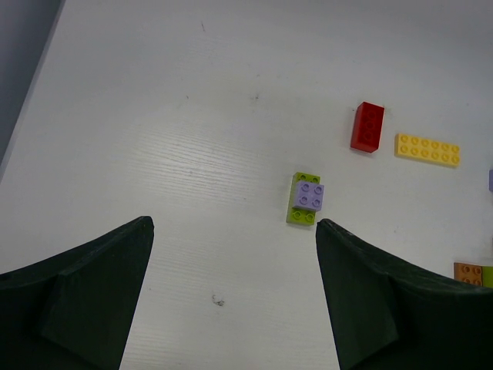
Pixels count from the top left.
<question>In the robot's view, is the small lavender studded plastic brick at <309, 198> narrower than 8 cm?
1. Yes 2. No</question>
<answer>1.</answer>
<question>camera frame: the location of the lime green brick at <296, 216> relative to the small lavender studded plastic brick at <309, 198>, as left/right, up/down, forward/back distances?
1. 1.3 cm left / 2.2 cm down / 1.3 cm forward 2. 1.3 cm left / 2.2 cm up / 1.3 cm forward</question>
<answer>1.</answer>
